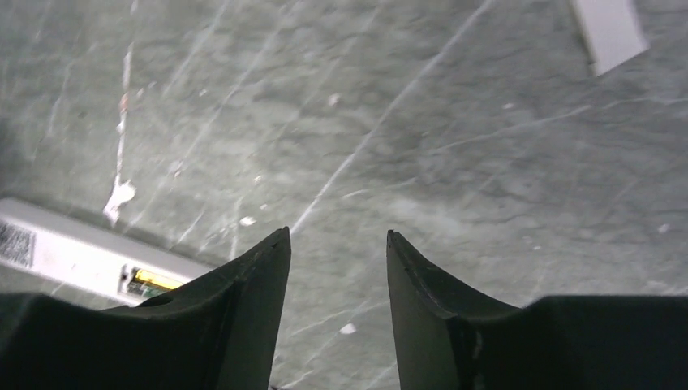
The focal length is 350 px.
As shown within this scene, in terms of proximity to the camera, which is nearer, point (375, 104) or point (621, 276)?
point (375, 104)

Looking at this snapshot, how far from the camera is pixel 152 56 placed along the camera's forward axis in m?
0.19

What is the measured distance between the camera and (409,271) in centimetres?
9.6

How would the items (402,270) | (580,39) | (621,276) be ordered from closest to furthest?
(402,270)
(580,39)
(621,276)

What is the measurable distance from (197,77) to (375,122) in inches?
4.08

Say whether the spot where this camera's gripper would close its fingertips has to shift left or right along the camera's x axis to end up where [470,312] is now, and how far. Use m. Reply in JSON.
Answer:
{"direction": "right", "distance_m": 0.029}

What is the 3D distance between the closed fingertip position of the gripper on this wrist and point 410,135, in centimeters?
8.8

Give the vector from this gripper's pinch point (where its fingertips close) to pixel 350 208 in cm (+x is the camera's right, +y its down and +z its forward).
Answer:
(0.6, -0.9, 7.3)

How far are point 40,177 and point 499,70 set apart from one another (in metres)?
0.28

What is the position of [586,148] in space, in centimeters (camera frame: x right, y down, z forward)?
(14.1, -2.7, 20.7)

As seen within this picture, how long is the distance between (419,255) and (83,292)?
0.847 ft

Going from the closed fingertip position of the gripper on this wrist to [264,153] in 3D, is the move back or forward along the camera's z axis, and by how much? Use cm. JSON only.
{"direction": "forward", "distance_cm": 6.2}

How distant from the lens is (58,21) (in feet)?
0.62

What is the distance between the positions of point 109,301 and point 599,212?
1.109ft

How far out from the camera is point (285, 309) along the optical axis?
24.9cm

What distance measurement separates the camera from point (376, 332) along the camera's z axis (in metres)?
0.26

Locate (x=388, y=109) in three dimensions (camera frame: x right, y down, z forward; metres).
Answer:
(0.022, -0.048, 0.202)

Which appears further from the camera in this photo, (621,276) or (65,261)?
(621,276)

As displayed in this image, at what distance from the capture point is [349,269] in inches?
9.36

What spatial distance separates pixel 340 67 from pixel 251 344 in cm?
15.1

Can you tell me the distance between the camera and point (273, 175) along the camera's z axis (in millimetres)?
216

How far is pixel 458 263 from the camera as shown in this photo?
0.770 feet

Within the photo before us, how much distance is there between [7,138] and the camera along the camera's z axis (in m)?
0.21

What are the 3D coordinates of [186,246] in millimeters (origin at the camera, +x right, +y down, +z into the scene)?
(-110, 35, 234)

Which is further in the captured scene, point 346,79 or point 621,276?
point 621,276

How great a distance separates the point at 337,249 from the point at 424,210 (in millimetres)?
62

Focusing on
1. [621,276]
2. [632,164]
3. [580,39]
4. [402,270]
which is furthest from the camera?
[621,276]
